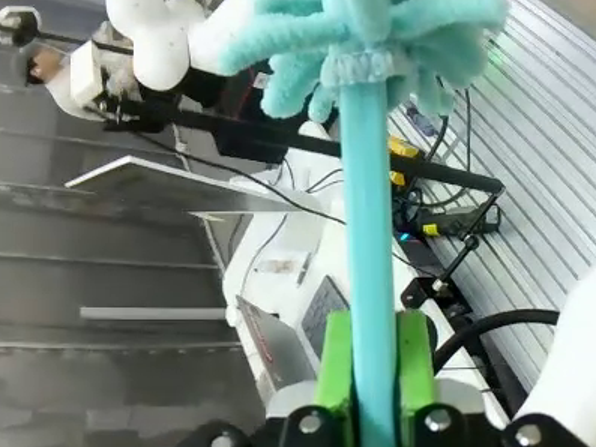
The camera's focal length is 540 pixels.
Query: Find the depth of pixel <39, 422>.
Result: Looks like 229.7 cm.
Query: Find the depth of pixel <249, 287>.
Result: Looks like 137.3 cm.
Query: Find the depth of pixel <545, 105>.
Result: Looks like 81.5 cm.
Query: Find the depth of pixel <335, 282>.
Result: Looks like 108.0 cm.
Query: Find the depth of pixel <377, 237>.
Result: Looks like 11.4 cm.
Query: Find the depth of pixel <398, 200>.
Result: Looks like 106.4 cm.
